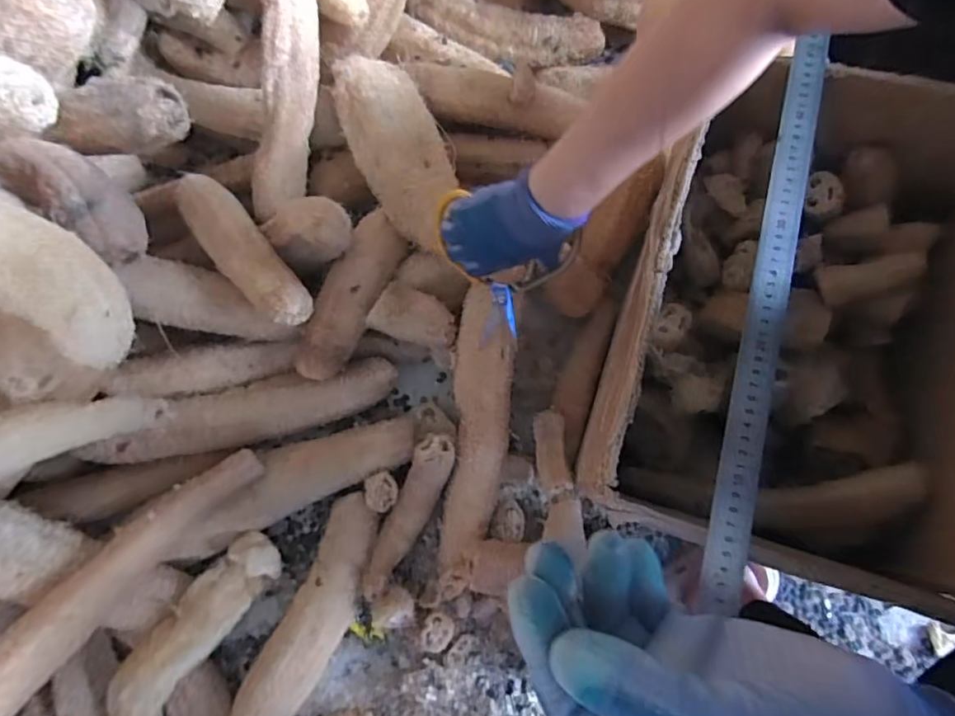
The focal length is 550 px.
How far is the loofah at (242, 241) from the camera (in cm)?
61.5
